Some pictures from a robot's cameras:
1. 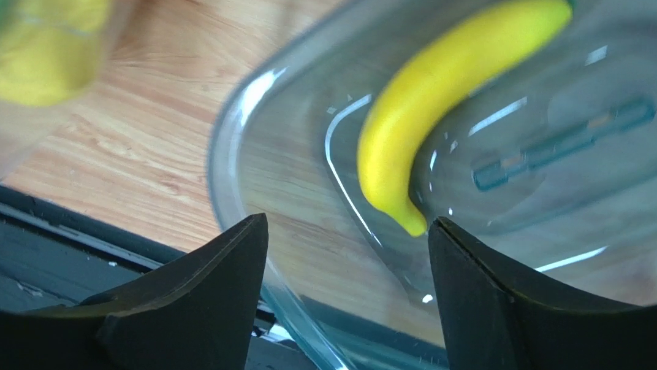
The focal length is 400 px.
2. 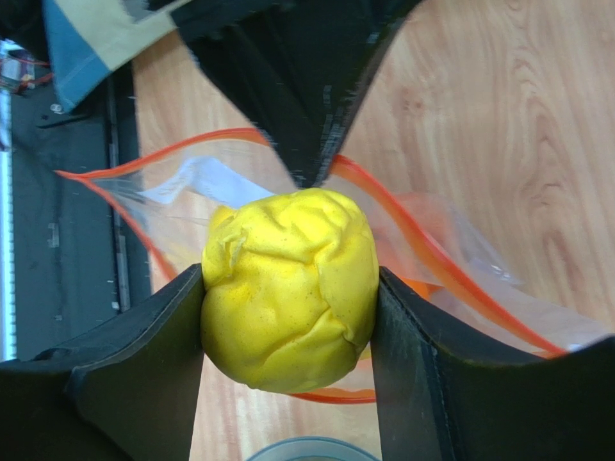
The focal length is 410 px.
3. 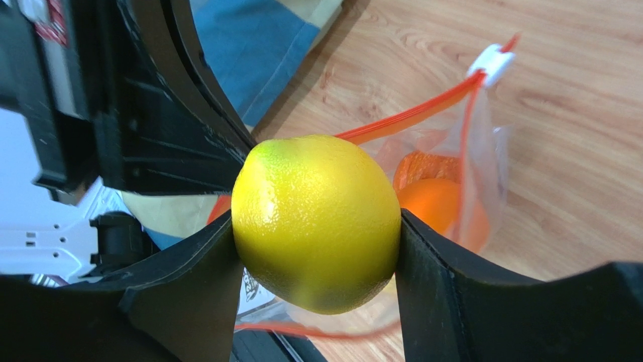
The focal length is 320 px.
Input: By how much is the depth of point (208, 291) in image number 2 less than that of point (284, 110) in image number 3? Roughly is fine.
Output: 355 mm
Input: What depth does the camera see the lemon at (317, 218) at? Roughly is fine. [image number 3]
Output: 103 mm
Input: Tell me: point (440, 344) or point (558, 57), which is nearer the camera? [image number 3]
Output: point (440, 344)
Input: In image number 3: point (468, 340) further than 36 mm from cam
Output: yes
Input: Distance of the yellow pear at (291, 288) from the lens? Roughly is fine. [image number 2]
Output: 113 mm
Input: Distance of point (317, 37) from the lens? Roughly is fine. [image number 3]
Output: 430 mm
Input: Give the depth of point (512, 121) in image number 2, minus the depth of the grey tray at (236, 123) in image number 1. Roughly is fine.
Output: 169 mm
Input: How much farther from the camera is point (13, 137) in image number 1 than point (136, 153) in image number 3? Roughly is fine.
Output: 189 mm
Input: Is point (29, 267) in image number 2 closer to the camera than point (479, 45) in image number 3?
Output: no
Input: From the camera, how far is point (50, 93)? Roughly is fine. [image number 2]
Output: 438 mm
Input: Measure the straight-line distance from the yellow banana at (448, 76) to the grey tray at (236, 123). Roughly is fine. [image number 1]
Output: 111 mm
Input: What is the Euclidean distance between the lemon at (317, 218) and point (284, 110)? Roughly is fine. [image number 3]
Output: 401 mm
